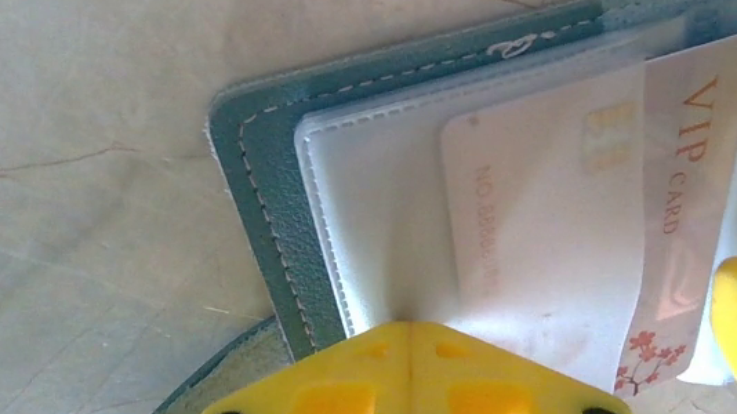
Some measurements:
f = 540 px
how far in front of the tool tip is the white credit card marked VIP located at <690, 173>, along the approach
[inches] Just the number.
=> 0.6
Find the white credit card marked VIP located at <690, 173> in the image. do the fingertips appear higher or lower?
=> lower
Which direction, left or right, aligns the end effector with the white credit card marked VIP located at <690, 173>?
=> right
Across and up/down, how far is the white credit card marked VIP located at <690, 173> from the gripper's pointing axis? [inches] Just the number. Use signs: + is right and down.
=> 1.9, -1.0
